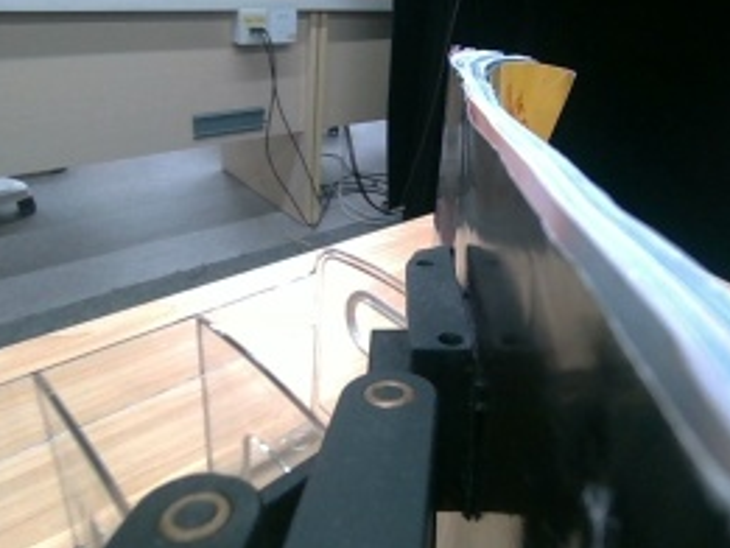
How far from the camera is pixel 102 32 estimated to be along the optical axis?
4.481ft

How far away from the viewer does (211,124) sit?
5.338 ft

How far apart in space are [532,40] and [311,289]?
1.543m

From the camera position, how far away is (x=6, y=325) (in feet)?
4.705

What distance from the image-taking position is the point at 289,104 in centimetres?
175.1

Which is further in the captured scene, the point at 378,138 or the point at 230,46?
the point at 378,138

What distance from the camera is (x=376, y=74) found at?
1.887 meters

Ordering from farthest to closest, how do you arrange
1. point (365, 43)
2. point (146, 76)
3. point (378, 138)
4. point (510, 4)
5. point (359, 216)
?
point (378, 138), point (359, 216), point (365, 43), point (510, 4), point (146, 76)

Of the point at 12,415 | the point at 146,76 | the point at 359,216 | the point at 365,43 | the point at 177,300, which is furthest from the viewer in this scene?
the point at 359,216

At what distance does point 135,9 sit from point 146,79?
159mm

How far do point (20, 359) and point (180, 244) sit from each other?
4.527 feet

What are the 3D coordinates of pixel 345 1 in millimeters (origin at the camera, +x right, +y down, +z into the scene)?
(-53, -767, 1687)

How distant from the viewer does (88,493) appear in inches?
11.25

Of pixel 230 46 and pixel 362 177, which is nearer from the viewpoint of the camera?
pixel 230 46

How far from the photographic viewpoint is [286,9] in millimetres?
1581

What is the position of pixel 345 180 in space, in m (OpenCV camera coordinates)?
(-0.067, -0.341, 2.199)

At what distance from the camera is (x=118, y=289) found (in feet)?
5.219

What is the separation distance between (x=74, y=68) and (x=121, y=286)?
1.786 feet

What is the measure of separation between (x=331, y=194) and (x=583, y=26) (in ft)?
3.328

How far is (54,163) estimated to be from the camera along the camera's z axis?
144.5cm

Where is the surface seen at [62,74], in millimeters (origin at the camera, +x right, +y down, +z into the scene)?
(-663, -442, 1364)

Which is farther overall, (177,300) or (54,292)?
(54,292)

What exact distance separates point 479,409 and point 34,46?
149.6 centimetres
